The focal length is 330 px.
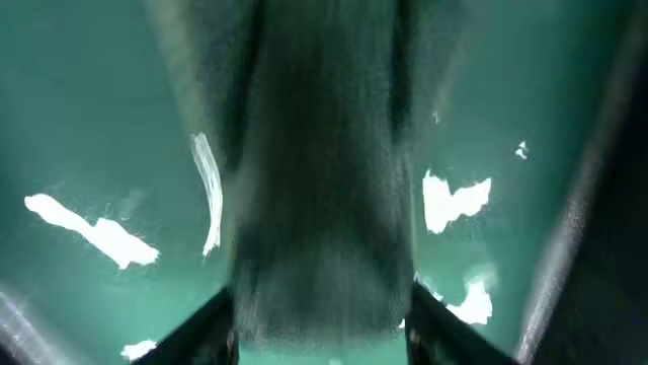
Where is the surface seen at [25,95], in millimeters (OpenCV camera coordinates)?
(-73, -21, 80)

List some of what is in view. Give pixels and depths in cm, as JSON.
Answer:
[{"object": "dark sponge", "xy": [324, 183], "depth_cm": 8.3}]

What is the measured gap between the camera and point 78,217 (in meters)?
0.098

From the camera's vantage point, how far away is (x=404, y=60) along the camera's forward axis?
7.9 cm

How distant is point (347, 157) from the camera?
82 mm

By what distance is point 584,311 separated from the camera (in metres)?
0.122

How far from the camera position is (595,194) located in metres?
0.105

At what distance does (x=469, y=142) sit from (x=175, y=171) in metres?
0.084

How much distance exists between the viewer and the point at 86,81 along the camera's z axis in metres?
0.079

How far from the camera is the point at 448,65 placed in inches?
3.21

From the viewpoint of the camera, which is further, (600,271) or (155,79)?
(600,271)

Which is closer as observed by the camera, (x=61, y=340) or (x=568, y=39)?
(x=568, y=39)

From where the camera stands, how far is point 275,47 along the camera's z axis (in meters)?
0.074

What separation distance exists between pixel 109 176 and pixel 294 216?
0.055 m

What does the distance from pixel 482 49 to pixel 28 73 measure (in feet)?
0.363

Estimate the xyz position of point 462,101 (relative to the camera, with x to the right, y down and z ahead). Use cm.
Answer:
(3.7, -2.2, 8.8)

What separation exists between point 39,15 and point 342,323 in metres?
0.101
